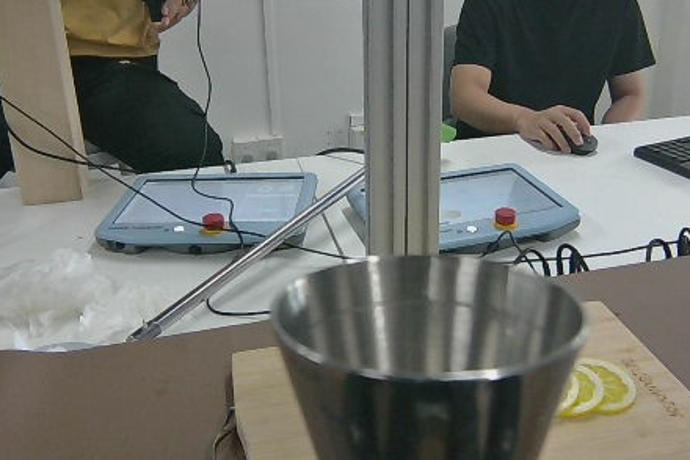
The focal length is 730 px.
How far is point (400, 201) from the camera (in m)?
0.624
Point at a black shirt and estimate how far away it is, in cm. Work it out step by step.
Pixel: (551, 47)
Opposite edges: (462, 13), (653, 58)
Span in pixels = √((653 − 462)² + (58 − 13)²) = 196 px
Actual span ≈ 50.0 cm
Distance = focal length × actual span ÷ span in pixels = 730 × 50.0 ÷ 196 = 186.2 cm
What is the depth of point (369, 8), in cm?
56.9
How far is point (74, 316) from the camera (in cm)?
84.5
